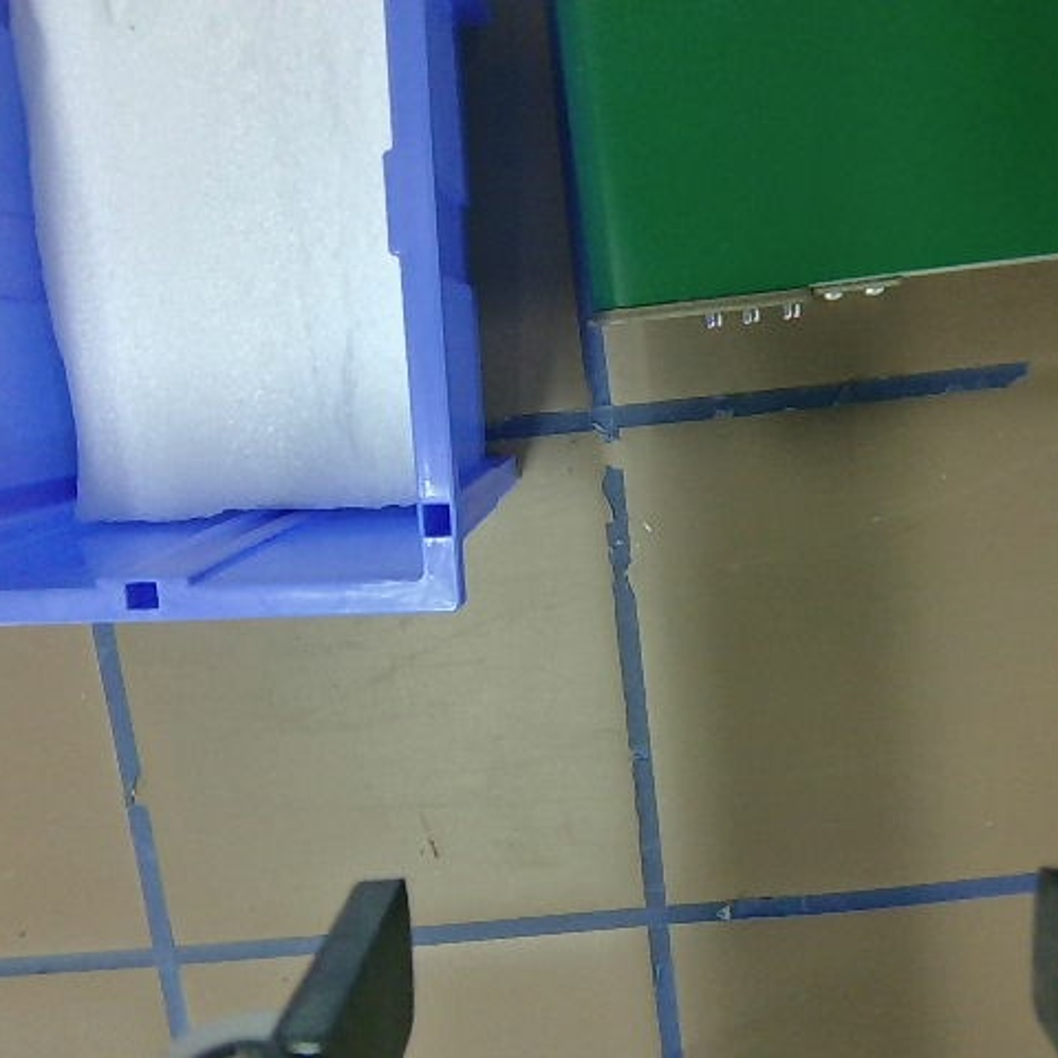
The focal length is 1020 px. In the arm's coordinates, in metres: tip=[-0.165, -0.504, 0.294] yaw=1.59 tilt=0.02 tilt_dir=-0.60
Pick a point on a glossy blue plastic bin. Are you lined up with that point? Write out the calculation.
Glossy blue plastic bin: at (7, 556)
Spot straight below the gripper: (674, 576)
Offset right in the image ≈ -0.237 m
Offset up in the image ≈ 0.030 m
Image right, in the arm's axes = (cos(yaw), sin(yaw)) = (cos(1.59), sin(1.59)) = (-0.019, 1.000)
Image up, in the arm's axes = (-sin(yaw), cos(yaw)) = (-1.000, -0.019)
Move = offset right · image right + offset up · image up = -0.237 · (-0.019, 1.000) + 0.030 · (-1.000, -0.019) = (-0.025, -0.238) m
New position = tip + move = (-0.165, -0.504) + (-0.025, -0.238) = (-0.190, -0.742) m
Distance to move = √((-0.025)² + (-0.238)²) = 0.239 m
Lined up (within 0.02 m)? 0.239 ≥ 0.02, so no
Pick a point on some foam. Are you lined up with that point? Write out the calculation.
Foam: at (223, 281)
Spot straight below the gripper: (674, 576)
Offset right in the image ≈ -0.175 m
Offset up in the image ≈ 0.129 m
Image right, in the arm's axes = (cos(yaw), sin(yaw)) = (cos(1.59), sin(1.59)) = (-0.019, 1.000)
Image up, in the arm's axes = (-sin(yaw), cos(yaw)) = (-1.000, -0.019)
Move = offset right · image right + offset up · image up = -0.175 · (-0.019, 1.000) + 0.129 · (-1.000, -0.019) = (-0.126, -0.177) m
New position = tip + move = (-0.165, -0.504) + (-0.126, -0.177) = (-0.291, -0.681) m
Distance to move = √((-0.126)² + (-0.177)²) = 0.217 m
Lined up (within 0.02 m)? 0.217 ≥ 0.02, so no
